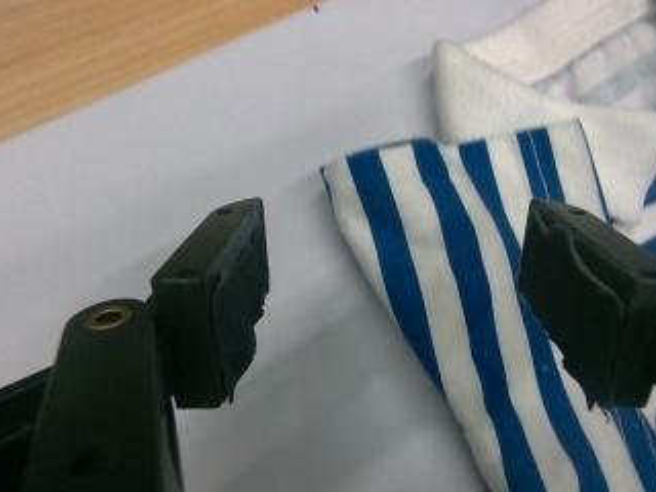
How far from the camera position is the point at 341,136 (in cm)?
14.9

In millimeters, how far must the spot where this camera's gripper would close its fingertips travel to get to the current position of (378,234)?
14

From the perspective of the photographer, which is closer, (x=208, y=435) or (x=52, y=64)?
(x=208, y=435)

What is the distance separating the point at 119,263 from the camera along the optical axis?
132 millimetres

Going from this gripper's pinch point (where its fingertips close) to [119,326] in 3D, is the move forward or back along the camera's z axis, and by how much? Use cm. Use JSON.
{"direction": "back", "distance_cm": 3.7}

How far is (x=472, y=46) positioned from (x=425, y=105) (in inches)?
1.17

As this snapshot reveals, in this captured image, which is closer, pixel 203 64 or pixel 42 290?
pixel 42 290

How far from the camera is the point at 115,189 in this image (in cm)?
14.0

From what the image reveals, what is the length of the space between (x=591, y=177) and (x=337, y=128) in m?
0.084

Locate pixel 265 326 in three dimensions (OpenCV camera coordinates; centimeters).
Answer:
(-1.7, 2.3, 12.6)

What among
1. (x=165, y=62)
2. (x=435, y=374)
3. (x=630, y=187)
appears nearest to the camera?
(x=435, y=374)

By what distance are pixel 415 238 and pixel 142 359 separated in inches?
3.07

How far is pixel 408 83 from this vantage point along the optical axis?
0.158 metres

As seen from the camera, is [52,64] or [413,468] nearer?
[413,468]

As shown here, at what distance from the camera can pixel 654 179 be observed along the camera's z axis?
0.463 ft

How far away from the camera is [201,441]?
11.5 centimetres

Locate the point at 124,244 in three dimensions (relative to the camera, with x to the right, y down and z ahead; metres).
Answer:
(-0.059, 0.000, 0.133)

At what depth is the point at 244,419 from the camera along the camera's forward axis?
117 millimetres

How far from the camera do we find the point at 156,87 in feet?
0.503

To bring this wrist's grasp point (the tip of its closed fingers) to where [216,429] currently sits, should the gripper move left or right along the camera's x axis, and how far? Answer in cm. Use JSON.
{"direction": "left", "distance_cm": 4.2}

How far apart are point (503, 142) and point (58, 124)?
0.458 feet

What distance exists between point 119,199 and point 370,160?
0.076m

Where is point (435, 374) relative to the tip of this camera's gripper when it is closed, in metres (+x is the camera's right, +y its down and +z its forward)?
(0.014, 0.037, 0.005)

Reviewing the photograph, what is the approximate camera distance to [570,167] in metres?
0.132

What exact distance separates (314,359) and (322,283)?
22 mm

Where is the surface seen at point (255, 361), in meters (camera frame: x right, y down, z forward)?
(-0.019, 0.031, 0.123)

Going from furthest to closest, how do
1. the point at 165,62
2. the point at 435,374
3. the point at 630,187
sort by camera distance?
1. the point at 165,62
2. the point at 630,187
3. the point at 435,374
